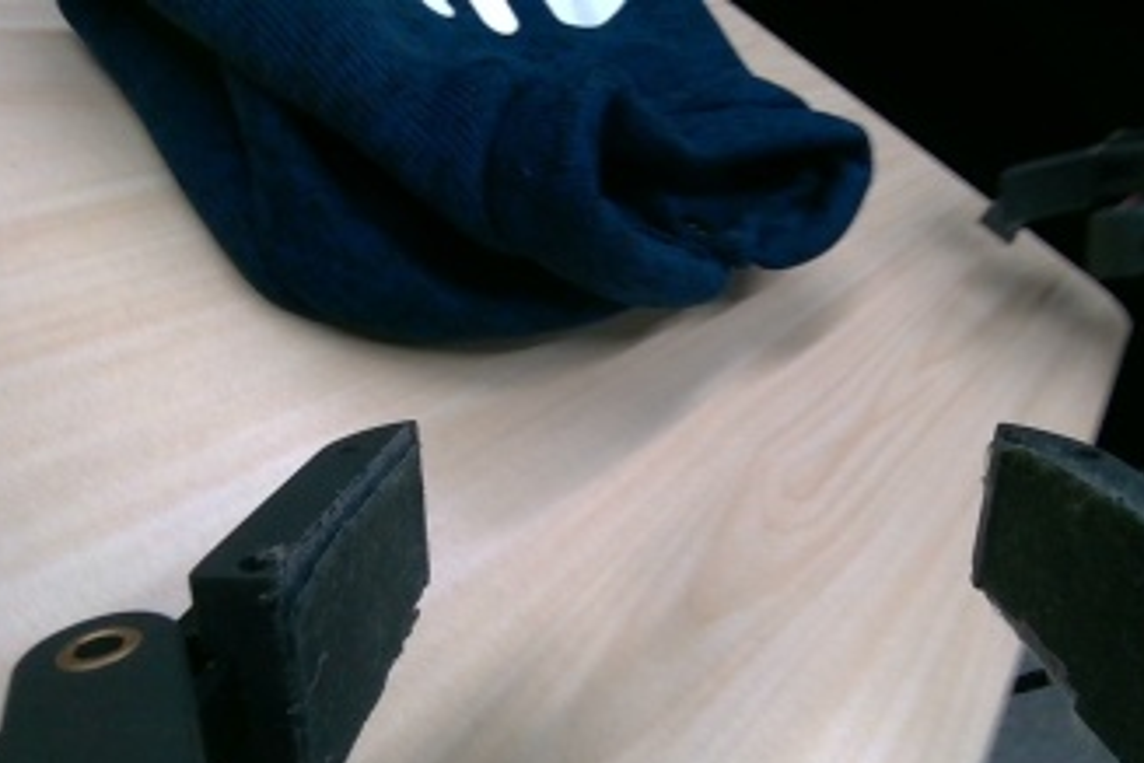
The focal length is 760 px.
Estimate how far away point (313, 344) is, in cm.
16.3
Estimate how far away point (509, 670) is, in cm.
13.5
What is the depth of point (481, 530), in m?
0.151
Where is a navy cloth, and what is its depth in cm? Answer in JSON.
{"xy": [460, 183], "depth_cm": 15.8}
